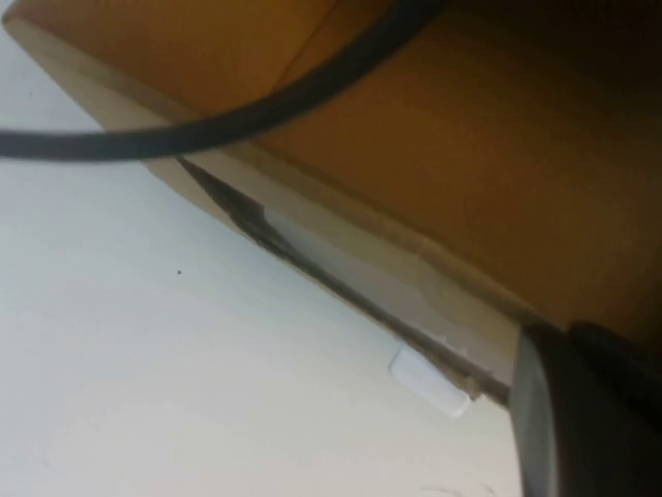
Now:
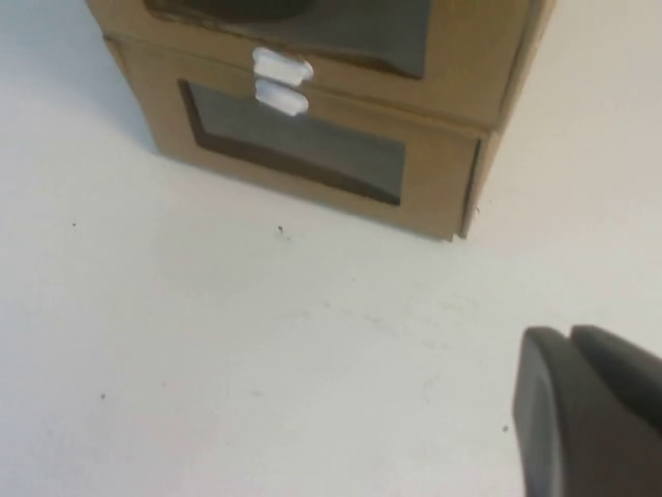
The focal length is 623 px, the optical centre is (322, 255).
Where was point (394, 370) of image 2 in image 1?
out of view
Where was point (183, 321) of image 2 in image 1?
[296, 441]
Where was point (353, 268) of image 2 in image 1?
hidden
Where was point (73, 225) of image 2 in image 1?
[185, 263]
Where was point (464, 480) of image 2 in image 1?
out of view
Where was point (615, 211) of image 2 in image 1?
out of view
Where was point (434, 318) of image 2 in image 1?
out of view
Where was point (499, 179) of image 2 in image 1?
out of view
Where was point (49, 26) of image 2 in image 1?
out of view
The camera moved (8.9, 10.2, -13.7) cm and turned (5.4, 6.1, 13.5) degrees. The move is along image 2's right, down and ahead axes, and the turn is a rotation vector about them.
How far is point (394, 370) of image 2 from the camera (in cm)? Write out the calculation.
In image 1: out of view, so can't triangulate
Estimated depth ≈ 47.3 cm
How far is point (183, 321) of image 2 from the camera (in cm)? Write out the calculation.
In image 1: (296, 441)
Lens distortion: small
Corrected for the turn = (296, 441) rotated by (-5.4, -6.1, -13.5) degrees = (281, 517)
Shift in y = 517 - 321 = 196 px
Pixels from centre = 517 - 255 = 262 px
Depth = (focal length · move down - pixels from centre · move ahead) / shift = (623 · 10.2 - 262 · (-13.7)) / 196 = (6354.6 - (-3589.4)) / 196 = 9944 / 196 = 50.7 cm
